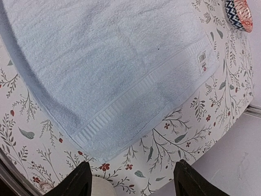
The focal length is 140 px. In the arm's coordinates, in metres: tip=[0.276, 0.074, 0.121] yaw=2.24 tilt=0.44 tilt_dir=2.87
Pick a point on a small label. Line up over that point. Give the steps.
Small label: pixel (203, 61)
Going straight down, the gripper lands at: (104, 119)
Gap right in the picture: about 0.206 m
Gap up in the picture: about 0.090 m
Picture right, in the arm's axes = (cos(yaw), sin(yaw)) = (cos(2.24), sin(2.24)) = (-0.620, 0.784)
Picture up, in the arm's axes = (-sin(yaw), cos(yaw)) = (-0.784, -0.620)
Move = gap right * picture right + gap up * picture up = 0.206 * (-0.620, 0.784) + 0.090 * (-0.784, -0.620) = (-0.198, 0.106) m
New position = tip + move = (0.276, 0.074) + (-0.198, 0.106) = (0.078, 0.180) m
Length of the move = sqrt((-0.198)^2 + 0.106^2) = 0.225 m
Already lined up (within 0.02 m)? 0.225 >= 0.02, so no
